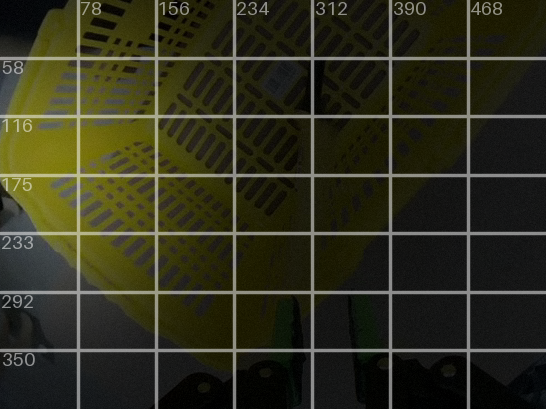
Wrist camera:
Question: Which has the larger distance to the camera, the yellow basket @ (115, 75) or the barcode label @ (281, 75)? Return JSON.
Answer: {"result": "barcode label"}

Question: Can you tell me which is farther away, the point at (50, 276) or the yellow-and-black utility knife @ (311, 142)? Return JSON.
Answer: {"result": "point at (50, 276)"}

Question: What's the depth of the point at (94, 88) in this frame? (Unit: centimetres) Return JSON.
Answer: {"result_cm": 30.7}

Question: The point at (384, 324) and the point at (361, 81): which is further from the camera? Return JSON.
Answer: {"result": "point at (384, 324)"}

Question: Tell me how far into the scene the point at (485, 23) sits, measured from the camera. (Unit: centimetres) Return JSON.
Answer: {"result_cm": 23.3}

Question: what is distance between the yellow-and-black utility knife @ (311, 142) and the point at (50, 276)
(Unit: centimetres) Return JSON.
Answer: {"result_cm": 181.1}

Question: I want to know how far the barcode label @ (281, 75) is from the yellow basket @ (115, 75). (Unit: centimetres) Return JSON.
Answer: {"result_cm": 16.1}

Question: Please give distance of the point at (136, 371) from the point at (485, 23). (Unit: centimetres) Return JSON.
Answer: {"result_cm": 62.2}

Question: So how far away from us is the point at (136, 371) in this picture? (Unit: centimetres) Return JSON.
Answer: {"result_cm": 55.9}

